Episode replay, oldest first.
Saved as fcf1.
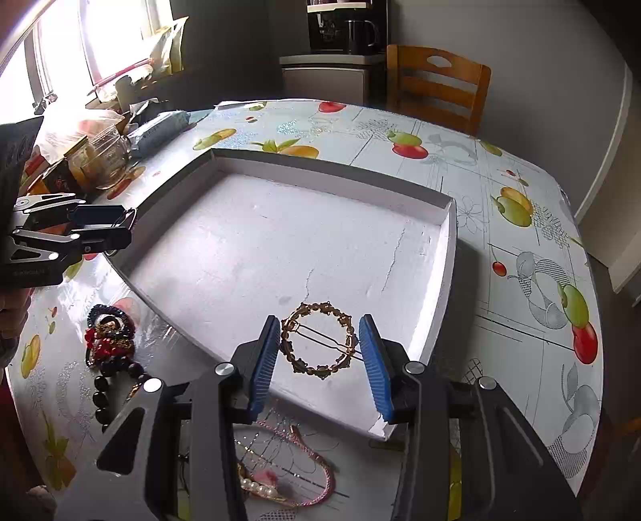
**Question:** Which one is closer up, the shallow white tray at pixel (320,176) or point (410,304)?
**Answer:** point (410,304)

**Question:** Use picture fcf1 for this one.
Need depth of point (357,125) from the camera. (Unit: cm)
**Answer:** 37

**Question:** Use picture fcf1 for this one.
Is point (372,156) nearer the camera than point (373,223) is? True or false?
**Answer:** False.

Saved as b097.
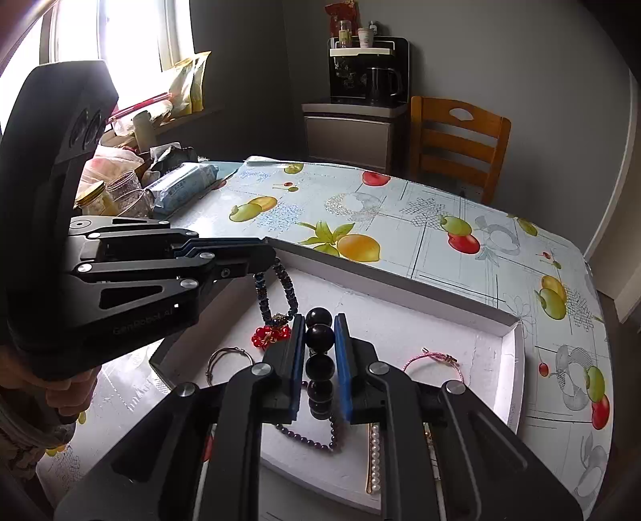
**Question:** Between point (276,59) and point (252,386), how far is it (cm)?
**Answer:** 153

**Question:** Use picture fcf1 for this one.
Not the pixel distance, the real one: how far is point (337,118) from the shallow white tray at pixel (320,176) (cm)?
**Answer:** 24

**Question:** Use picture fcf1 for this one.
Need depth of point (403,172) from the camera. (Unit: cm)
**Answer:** 28

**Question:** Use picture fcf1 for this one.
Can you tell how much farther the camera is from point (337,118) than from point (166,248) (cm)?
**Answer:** 17

